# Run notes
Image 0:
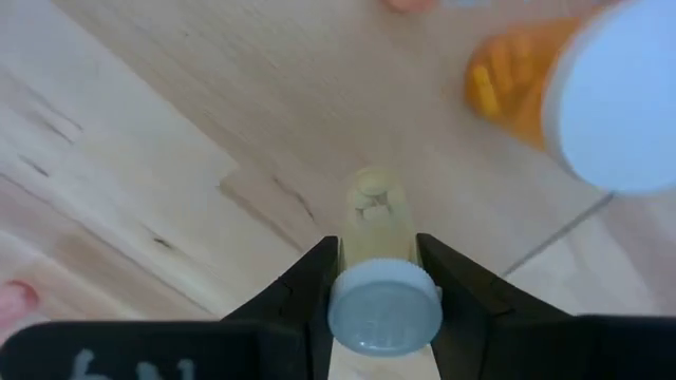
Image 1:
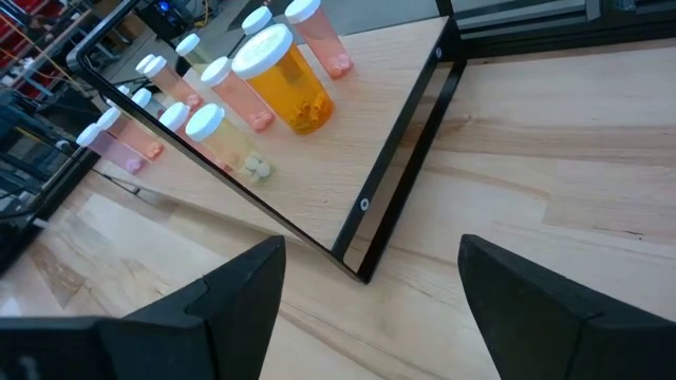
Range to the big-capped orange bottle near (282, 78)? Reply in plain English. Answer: In this image, the depth of the big-capped orange bottle near (282, 78) is roughly 8.0 inches.
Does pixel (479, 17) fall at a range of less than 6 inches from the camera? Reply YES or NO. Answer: NO
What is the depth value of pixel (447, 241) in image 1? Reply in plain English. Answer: The distance from the camera to pixel (447, 241) in image 1 comes out to 8.2 inches.
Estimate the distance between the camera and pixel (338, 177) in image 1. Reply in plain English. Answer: Pixel (338, 177) in image 1 lies at roughly 7.4 inches from the camera.
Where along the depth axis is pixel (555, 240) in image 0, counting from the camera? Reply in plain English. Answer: The range from the camera to pixel (555, 240) in image 0 is 8.8 inches.
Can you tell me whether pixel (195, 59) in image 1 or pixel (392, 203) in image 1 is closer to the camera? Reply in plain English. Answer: Measured from the camera, the closer of pixel (195, 59) in image 1 and pixel (392, 203) in image 1 is pixel (392, 203) in image 1.
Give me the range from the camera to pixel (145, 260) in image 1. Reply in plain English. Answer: The scene depth at pixel (145, 260) in image 1 is 13.0 inches.
